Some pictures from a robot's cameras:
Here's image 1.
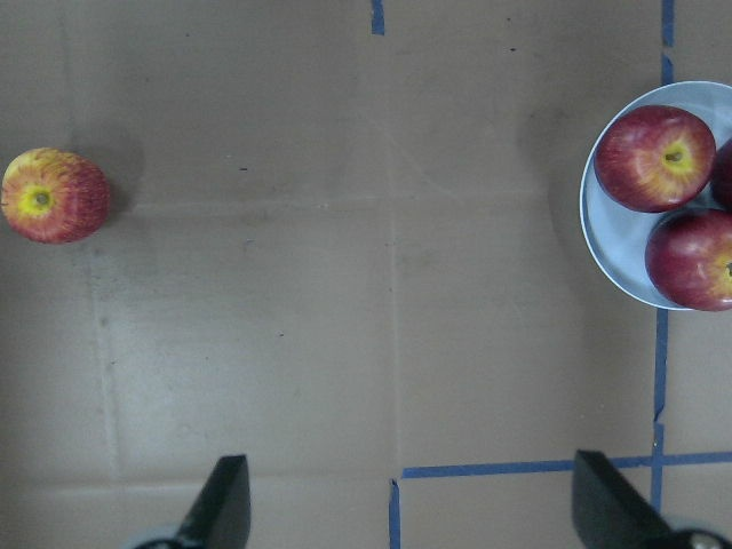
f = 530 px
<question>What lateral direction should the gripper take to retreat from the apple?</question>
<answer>Right</answer>
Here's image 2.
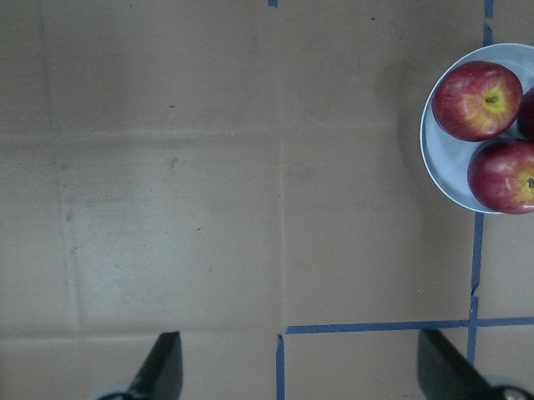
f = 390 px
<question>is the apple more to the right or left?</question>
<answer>Right</answer>
